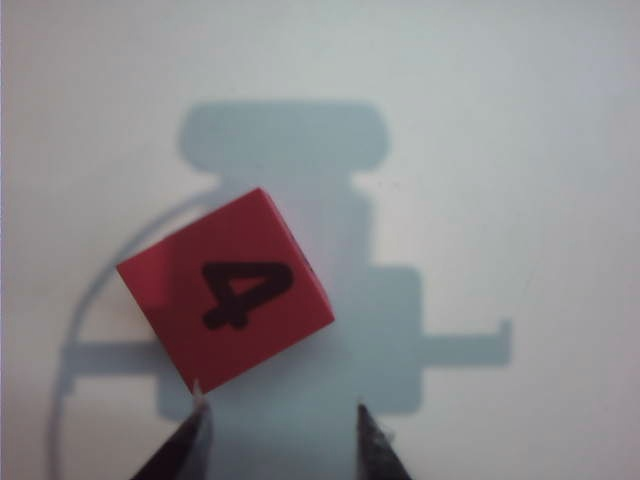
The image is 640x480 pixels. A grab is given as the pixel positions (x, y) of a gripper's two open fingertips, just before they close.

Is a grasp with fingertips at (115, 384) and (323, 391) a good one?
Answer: No

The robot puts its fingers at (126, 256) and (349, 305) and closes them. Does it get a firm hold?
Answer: Yes

